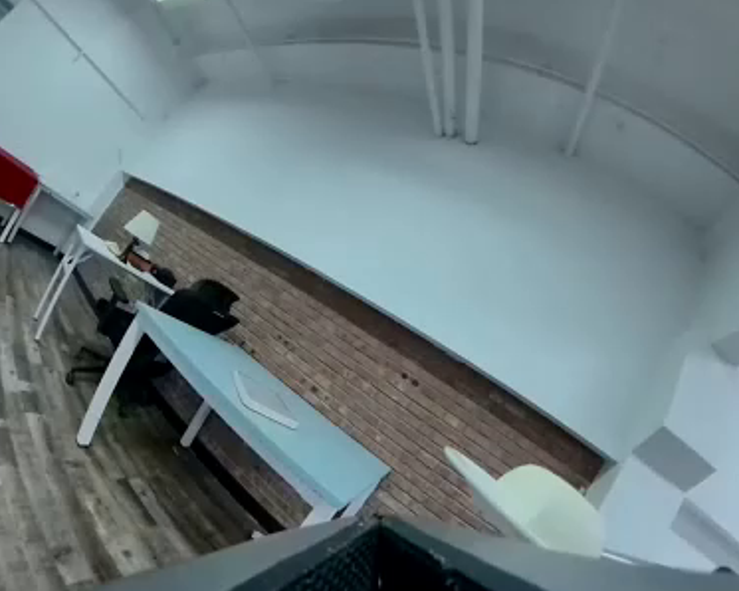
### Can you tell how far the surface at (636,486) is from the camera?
89.1cm.

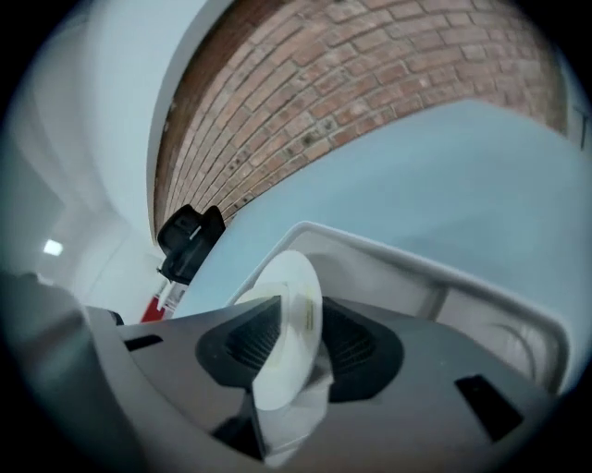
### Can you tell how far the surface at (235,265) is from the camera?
34.6cm.

